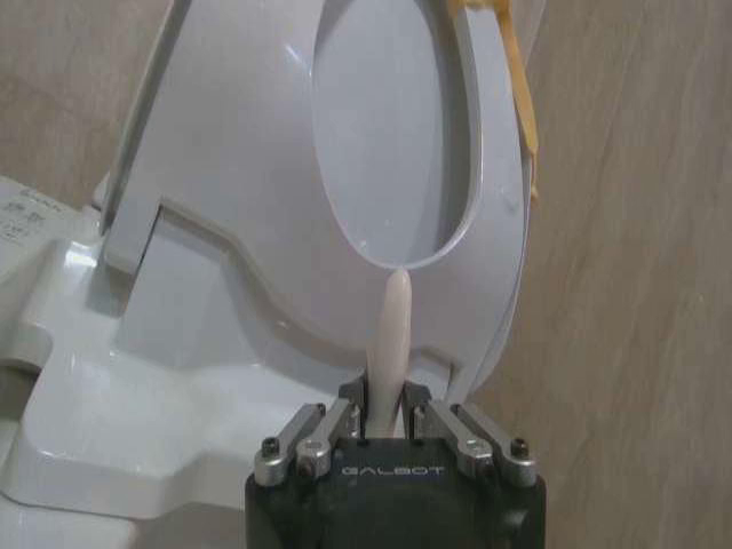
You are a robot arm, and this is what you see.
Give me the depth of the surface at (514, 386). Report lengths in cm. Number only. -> 71.0
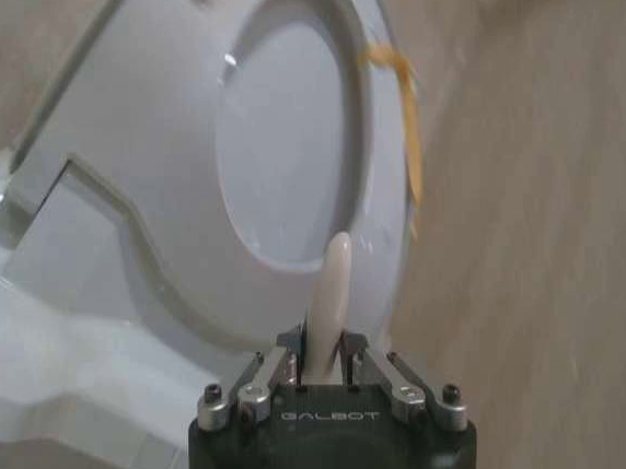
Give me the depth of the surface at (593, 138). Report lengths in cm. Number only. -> 69.4
